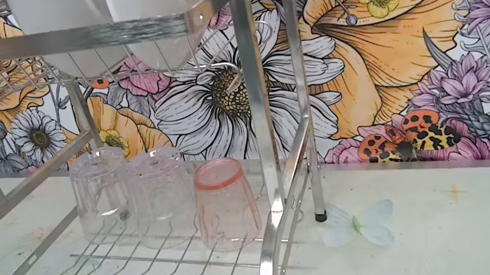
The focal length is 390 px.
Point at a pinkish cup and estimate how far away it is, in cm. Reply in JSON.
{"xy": [227, 202], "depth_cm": 42.7}
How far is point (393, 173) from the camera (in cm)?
60.2
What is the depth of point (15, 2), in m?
0.250
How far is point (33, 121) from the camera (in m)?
0.789
